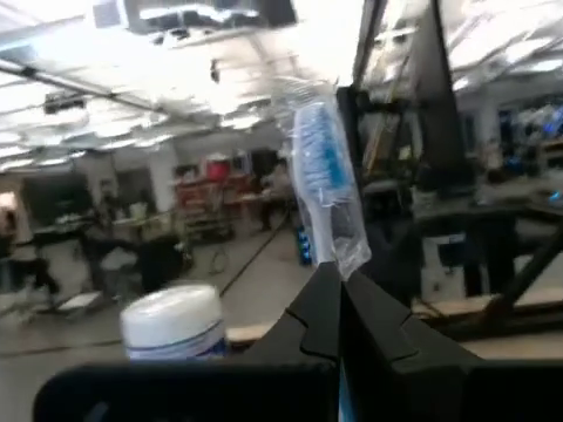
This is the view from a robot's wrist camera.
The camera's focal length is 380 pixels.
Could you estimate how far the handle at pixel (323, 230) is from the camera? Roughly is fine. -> Approximately 12 cm.
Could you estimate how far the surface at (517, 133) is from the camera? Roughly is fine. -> Approximately 342 cm.
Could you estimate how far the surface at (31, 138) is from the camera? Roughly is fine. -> Approximately 450 cm.
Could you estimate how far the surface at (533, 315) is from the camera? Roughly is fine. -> Approximately 61 cm.
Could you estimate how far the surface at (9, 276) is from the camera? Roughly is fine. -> Approximately 390 cm.
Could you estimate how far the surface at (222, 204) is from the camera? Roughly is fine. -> Approximately 460 cm.
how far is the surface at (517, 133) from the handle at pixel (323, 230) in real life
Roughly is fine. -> Approximately 403 cm.
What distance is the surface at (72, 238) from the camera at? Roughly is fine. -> Approximately 405 cm.
